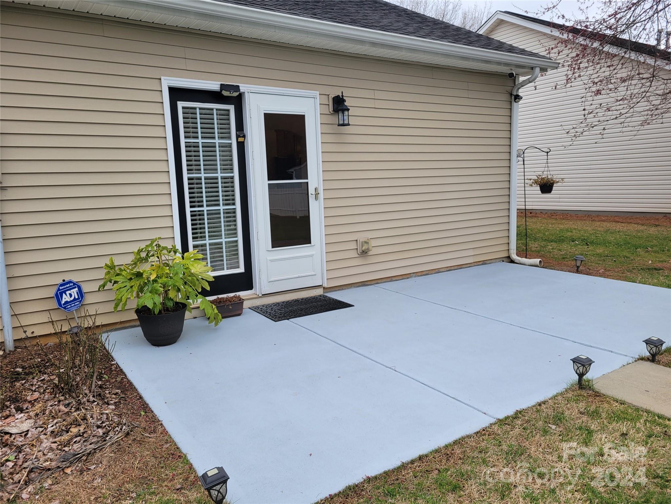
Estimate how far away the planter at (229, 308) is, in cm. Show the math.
Edge pixels: (216, 310), (243, 304)
Physical size ≈ 26.8 cm
Size in pixels = √((243 − 216)² + (310 − 304)²) = 28 px
Focal length ≈ 500 px
Distance from the camera = focal length × physical size / size in pixels = 500 × 26.8 / 28 = 478.6 cm
